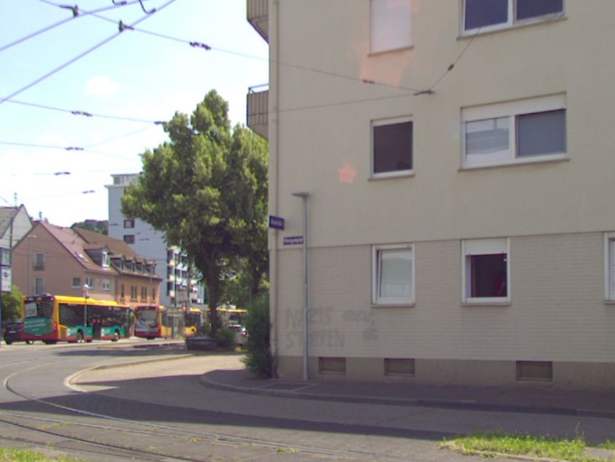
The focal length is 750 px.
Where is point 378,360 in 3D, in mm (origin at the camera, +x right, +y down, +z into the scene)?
(1711, 2992, 17882)

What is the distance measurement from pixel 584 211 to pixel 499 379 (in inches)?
154

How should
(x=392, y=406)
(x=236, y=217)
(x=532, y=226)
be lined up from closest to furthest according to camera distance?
1. (x=392, y=406)
2. (x=532, y=226)
3. (x=236, y=217)

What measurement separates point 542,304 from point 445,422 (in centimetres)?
507

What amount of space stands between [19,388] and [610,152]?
1515 cm

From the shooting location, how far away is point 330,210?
1892cm

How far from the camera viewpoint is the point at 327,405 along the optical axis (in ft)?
51.8

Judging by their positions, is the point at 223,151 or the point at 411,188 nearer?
the point at 411,188

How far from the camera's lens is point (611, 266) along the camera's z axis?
52.1 ft

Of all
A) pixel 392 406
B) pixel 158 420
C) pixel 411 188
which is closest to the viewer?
pixel 158 420

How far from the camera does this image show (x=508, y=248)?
1679 cm

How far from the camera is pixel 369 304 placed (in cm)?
1818

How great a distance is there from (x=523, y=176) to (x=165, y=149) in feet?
108

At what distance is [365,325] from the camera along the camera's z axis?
59.6 feet

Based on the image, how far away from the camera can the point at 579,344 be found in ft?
51.9

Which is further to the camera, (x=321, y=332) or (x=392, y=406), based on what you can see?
(x=321, y=332)

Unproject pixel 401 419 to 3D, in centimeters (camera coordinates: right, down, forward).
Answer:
(161, 314, 1278)

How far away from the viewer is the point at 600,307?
15684 millimetres

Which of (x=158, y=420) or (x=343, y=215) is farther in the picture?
(x=343, y=215)

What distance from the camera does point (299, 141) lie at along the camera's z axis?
64.3 feet

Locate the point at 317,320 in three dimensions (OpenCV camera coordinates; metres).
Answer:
(0.26, 2.19, 18.78)

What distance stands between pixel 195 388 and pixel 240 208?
20204 millimetres

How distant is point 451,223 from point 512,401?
4.39 meters
